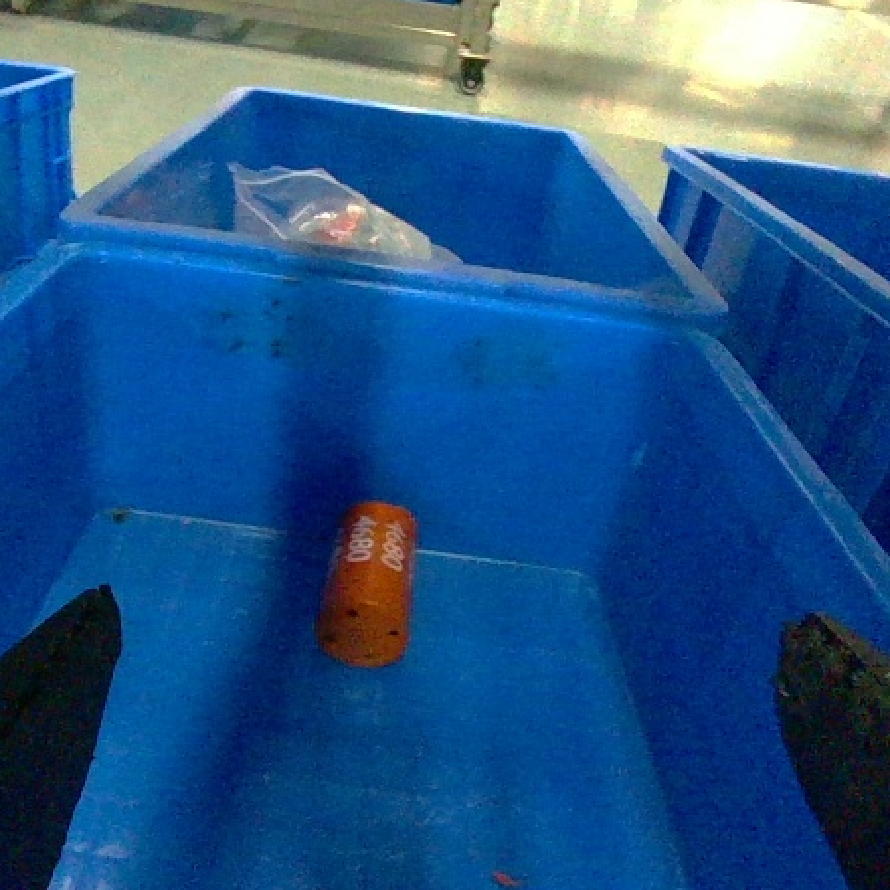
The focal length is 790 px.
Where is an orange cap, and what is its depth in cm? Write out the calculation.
Location: (370, 578)
Edge pixels: (360, 665), (375, 503)
Span in pixels = sqrt((375 - 360)^2 + (665 - 503)^2) = 163 px
True span ≈ 8.9 cm
Distance = focal length * true span / span in pixels = 790 * 8.9 / 163 = 43.1 cm
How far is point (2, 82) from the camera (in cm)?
80.1
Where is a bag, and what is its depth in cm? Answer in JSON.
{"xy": [325, 212], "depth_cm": 63.4}
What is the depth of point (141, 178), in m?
0.499
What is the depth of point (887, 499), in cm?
45.8
